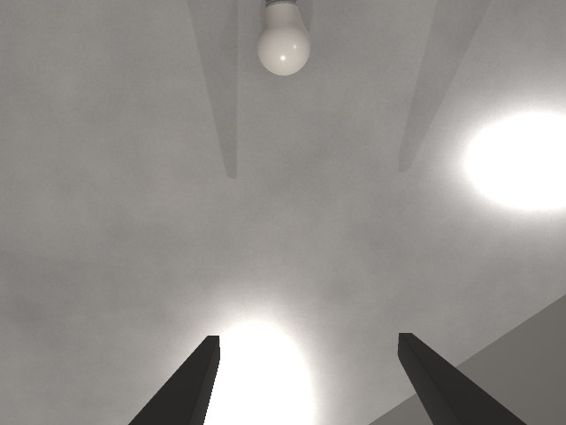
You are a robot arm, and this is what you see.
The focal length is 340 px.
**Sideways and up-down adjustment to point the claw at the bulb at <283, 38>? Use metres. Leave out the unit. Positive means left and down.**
[0.009, -0.107]

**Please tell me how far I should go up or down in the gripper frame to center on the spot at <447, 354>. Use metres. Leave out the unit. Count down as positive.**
0.038

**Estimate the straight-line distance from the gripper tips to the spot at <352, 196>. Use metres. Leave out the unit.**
0.068

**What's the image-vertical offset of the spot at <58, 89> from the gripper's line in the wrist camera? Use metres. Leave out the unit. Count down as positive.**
-0.092

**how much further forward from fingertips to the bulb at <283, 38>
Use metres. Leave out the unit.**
0.021

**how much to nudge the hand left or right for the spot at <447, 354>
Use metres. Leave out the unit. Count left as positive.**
-0.078

